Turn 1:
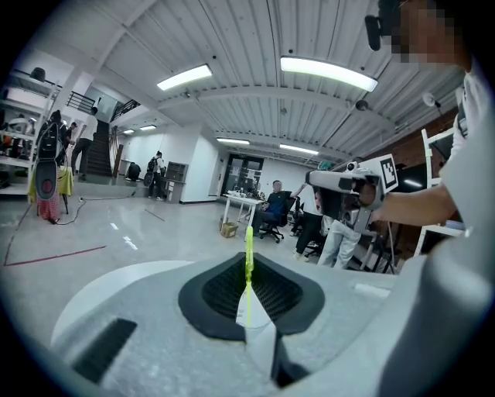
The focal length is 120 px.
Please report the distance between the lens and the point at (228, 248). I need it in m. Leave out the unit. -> 1.82
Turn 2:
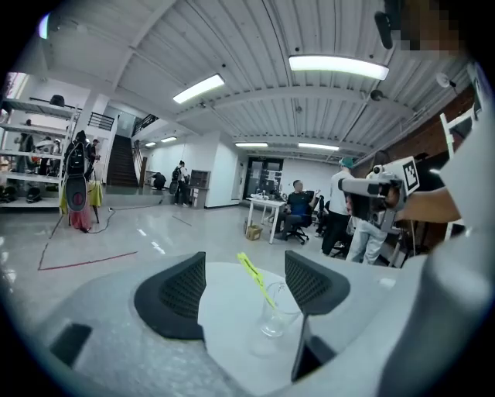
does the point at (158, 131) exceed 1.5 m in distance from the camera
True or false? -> True.
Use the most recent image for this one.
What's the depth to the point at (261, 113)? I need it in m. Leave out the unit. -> 2.65
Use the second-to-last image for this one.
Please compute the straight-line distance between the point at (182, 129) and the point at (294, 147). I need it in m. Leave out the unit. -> 3.83
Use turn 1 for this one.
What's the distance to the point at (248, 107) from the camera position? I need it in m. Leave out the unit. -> 2.45
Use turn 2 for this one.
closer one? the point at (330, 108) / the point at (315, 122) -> point at (330, 108)
